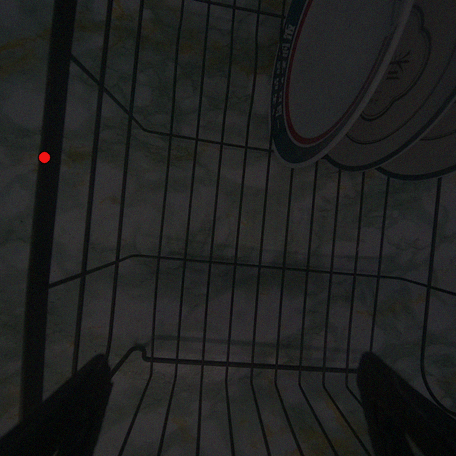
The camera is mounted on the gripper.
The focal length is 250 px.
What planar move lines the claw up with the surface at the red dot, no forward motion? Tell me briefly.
0.096 m to the left and 0.057 m up.
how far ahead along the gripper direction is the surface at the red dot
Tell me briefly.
Close to 0.068 m.
